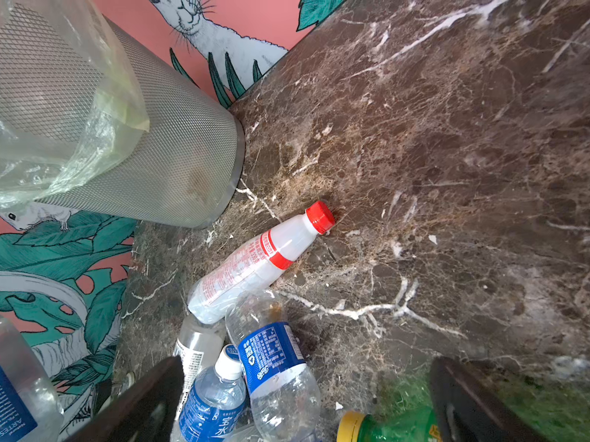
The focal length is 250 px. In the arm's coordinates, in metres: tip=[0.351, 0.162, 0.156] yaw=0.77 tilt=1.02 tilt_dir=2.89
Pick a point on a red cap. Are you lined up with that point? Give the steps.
Red cap: at (318, 214)
Spot straight below the gripper: (418, 346)
Offset right in the image ≈ -0.068 m
Offset up in the image ≈ 0.114 m
Image right, in the arm's axes = (cos(yaw), sin(yaw)) = (cos(0.77), sin(0.77)) = (0.718, 0.696)
Image up, in the arm's axes = (-sin(yaw), cos(yaw)) = (-0.696, 0.718)
Move = offset right × image right + offset up × image up = -0.068 × (0.718, 0.696) + 0.114 × (-0.696, 0.718) = (-0.128, 0.035) m
New position = tip + move = (0.351, 0.162) + (-0.128, 0.035) = (0.223, 0.197) m
Length of the move = √((-0.128)² + 0.035²) = 0.133 m
Lined up (within 0.02 m)? 0.133 ≥ 0.02, so no
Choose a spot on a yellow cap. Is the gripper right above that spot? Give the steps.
Yellow cap: at (350, 424)
Spot straight below the gripper: (418, 346)
Offset right in the image ≈ -0.043 m
Offset up in the image ≈ -0.047 m
Image right, in the arm's axes = (cos(yaw), sin(yaw)) = (cos(0.77), sin(0.77)) = (0.718, 0.696)
Image up, in the arm's axes = (-sin(yaw), cos(yaw)) = (-0.696, 0.718)
Move = offset right × image right + offset up × image up = -0.043 × (0.718, 0.696) + (-0.047) × (-0.696, 0.718) = (0.002, -0.064) m
New position = tip + move = (0.351, 0.162) + (0.002, -0.064) = (0.353, 0.098) m
Length of the move = √(0.002² + (-0.064)²) = 0.064 m
Lined up (within 0.02 m)? 0.064 ≥ 0.02, so no
